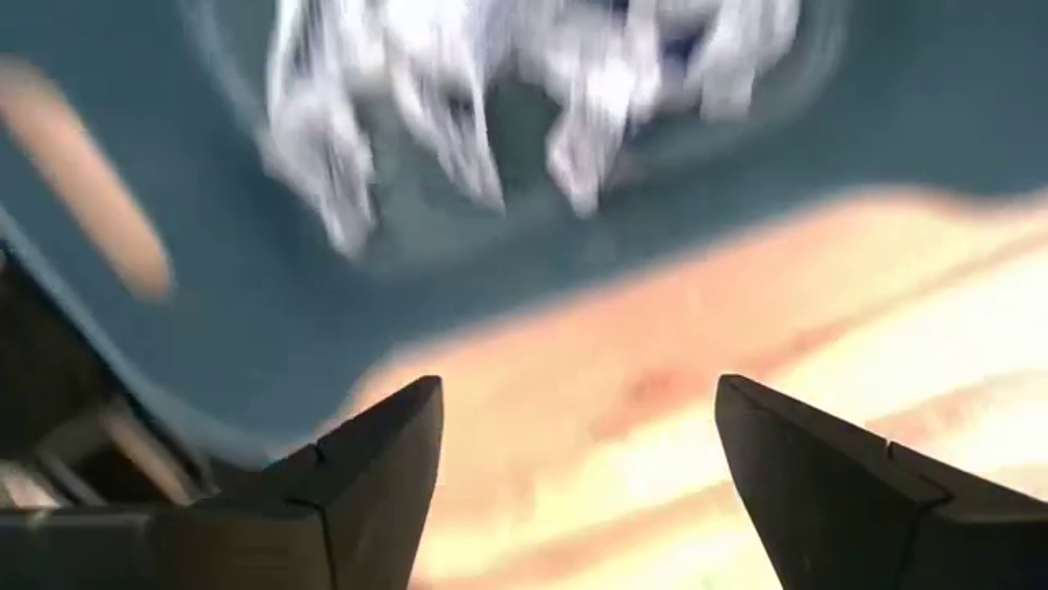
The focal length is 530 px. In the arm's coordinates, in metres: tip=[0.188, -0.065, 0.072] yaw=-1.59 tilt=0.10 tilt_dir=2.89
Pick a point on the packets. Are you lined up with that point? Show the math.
Packets: at (439, 66)
Where the gripper would land: (563, 256)
Error right in the picture ≈ -0.036 m
Error up in the picture ≈ 0.060 m
Picture right, in the arm's axes = (cos(yaw), sin(yaw)) = (cos(-1.59), sin(-1.59)) = (-0.019, -1.000)
Picture up, in the arm's axes = (-sin(yaw), cos(yaw)) = (1.000, -0.019)
Move = error right × picture right + error up × picture up = -0.036 × (-0.019, -1.000) + 0.060 × (1.000, -0.019) = (0.061, 0.035) m
Goal = tip + move = (0.188, -0.065) + (0.061, 0.035) = (0.249, -0.030) m
Length of the move = √(0.061² + 0.035²) = 0.070 m
Lined up (within 0.02 m)? 0.070 ≥ 0.02, so no
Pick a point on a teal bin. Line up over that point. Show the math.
Teal bin: at (246, 328)
Where the gripper would land: (563, 256)
Error right in the picture ≈ -0.096 m
Error up in the picture ≈ -0.011 m
Picture right, in the arm's axes = (cos(yaw), sin(yaw)) = (cos(-1.59), sin(-1.59)) = (-0.019, -1.000)
Picture up, in the arm's axes = (-sin(yaw), cos(yaw)) = (1.000, -0.019)
Move = error right × picture right + error up × picture up = -0.096 × (-0.019, -1.000) + (-0.011) × (1.000, -0.019) = (-0.009, 0.096) m
Goal = tip + move = (0.188, -0.065) + (-0.009, 0.096) = (0.179, 0.031) m
Length of the move = √((-0.009)² + 0.096²) = 0.096 m
Already lined up (within 0.02 m)? 0.096 ≥ 0.02, so no
